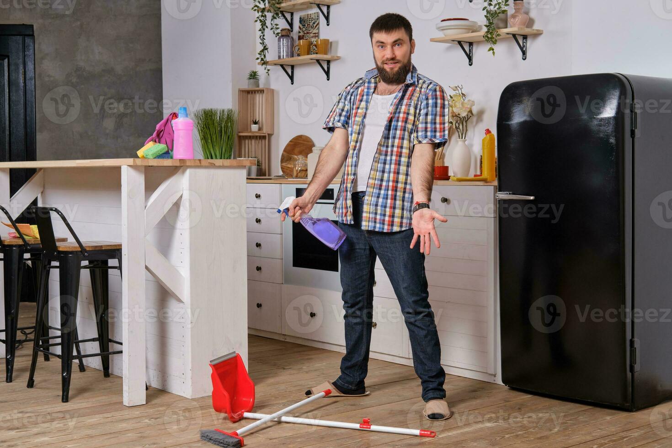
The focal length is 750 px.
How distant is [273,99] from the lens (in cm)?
544

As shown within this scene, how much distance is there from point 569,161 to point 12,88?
4.80 metres

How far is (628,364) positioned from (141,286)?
2.04m

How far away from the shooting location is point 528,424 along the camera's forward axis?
9.52ft

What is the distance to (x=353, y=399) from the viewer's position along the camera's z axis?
3.30m

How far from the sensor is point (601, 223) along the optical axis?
10.1 feet

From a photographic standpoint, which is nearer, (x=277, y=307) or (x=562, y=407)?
(x=562, y=407)

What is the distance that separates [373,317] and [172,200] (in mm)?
1429

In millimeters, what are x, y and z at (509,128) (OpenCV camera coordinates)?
(778, -430, 3350)

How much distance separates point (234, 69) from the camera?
542 centimetres

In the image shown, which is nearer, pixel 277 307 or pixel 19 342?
pixel 19 342

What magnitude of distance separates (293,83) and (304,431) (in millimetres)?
3079

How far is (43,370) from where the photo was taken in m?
3.86

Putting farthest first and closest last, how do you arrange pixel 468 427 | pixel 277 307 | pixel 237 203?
pixel 277 307 → pixel 237 203 → pixel 468 427

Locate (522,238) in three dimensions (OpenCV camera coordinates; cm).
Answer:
(83, 6, 333)

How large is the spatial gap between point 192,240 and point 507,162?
1446 millimetres

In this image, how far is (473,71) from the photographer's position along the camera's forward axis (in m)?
4.16

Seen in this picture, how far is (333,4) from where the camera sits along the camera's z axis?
4988mm

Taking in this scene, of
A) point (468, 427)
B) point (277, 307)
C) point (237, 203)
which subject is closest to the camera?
point (468, 427)

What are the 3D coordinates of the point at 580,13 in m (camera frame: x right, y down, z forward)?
(1.21, -1.03, 3.68)

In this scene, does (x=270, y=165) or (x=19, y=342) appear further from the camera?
(x=270, y=165)

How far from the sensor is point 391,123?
3.07 metres

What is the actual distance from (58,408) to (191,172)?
1.15m
